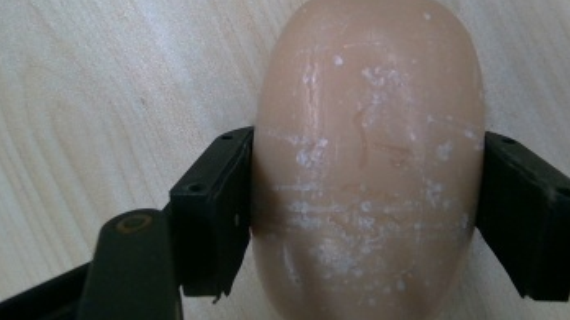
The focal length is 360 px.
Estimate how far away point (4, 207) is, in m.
0.107
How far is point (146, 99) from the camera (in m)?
0.106
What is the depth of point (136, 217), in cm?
6.5
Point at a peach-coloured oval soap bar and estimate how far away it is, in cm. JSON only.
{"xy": [369, 128], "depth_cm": 7.1}
